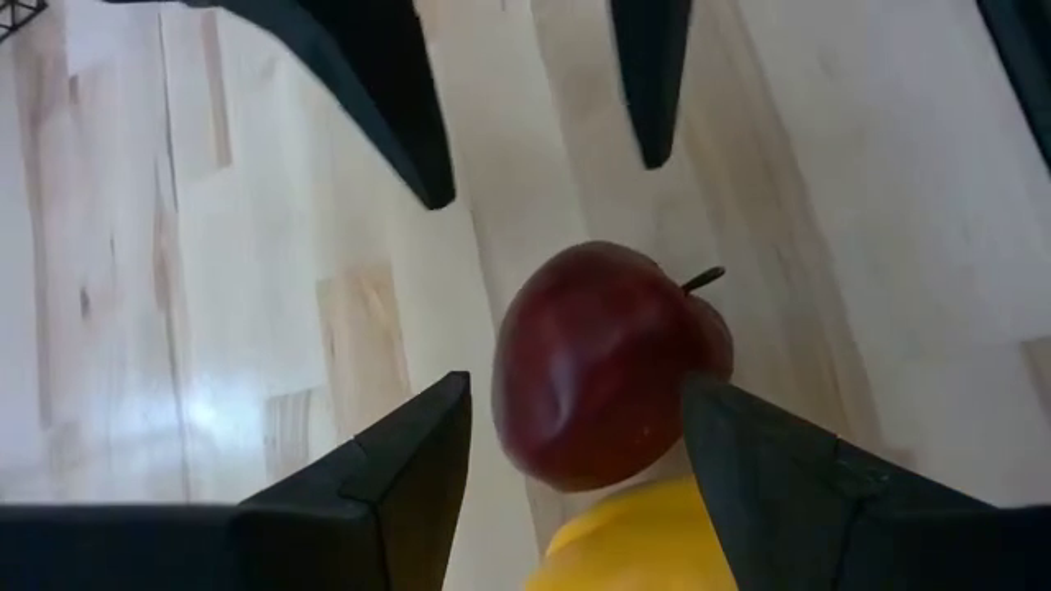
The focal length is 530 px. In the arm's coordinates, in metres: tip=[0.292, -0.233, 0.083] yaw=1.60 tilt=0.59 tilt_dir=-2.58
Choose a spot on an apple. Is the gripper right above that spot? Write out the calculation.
Apple: pixel (611, 330)
Spot straight below the gripper: (607, 390)
Offset right in the image: about 0.001 m
Offset up in the image: about 0.015 m
Image right, in the arm's axes = (cos(yaw), sin(yaw)) = (cos(1.60), sin(1.60)) = (-0.029, 1.000)
Image up, in the arm's axes = (-sin(yaw), cos(yaw)) = (-1.000, -0.029)
Move = offset right * image right + offset up * image up = 0.001 * (-0.029, 1.000) + 0.015 * (-1.000, -0.029) = (-0.015, 0.001) m
New position = tip + move = (0.292, -0.233) + (-0.015, 0.001) = (0.277, -0.232) m
Distance to move = sqrt((-0.015)^2 + 0.001^2) = 0.015 m
Lined up (within 0.02 m)? 0.015 < 0.02, so yes
